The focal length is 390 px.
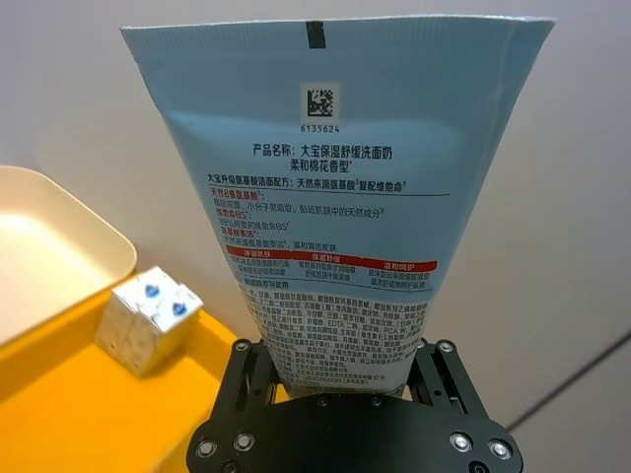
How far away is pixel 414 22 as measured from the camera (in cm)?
6.0

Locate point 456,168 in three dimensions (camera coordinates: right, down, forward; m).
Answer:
(0.027, -0.013, 0.075)

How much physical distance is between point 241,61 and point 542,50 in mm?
245

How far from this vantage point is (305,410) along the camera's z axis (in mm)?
119

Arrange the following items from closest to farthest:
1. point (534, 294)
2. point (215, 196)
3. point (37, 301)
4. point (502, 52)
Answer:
1. point (502, 52)
2. point (215, 196)
3. point (534, 294)
4. point (37, 301)

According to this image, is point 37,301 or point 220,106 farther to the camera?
point 37,301

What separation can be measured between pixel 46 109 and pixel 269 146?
52.5 centimetres

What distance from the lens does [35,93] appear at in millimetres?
466

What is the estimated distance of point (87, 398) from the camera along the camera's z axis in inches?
15.59

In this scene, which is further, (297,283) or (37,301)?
(37,301)

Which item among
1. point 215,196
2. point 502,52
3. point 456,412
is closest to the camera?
point 502,52

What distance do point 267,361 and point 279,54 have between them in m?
0.11

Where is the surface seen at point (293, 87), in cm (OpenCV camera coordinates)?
(-0.4, -2.6, 6.8)

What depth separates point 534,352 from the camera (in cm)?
30.8

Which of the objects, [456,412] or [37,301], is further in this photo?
[37,301]

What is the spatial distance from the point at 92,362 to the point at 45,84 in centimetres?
32.8

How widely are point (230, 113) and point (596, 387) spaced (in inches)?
13.71

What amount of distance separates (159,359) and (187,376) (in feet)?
0.14

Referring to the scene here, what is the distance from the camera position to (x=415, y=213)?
82 millimetres

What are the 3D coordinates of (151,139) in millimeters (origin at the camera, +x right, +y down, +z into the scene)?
(-177, -104, 410)

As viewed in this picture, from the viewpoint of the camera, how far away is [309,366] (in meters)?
0.12

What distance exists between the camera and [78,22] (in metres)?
0.40

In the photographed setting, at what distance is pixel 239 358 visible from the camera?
14.5cm
